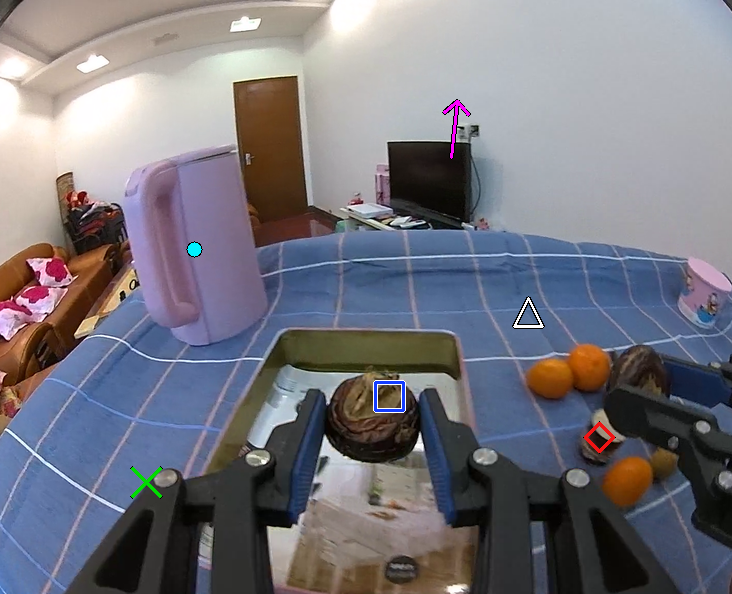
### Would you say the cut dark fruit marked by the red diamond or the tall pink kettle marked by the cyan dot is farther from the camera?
The tall pink kettle.

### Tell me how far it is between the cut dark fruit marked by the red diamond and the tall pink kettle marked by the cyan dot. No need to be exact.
39 centimetres.

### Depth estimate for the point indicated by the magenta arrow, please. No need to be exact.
153 centimetres.

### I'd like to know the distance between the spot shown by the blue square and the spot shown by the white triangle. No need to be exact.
31 centimetres.

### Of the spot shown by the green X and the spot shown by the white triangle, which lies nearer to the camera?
The spot shown by the green X.

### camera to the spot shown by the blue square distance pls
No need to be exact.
11 centimetres.

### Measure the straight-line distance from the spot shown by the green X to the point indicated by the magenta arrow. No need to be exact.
201 centimetres.

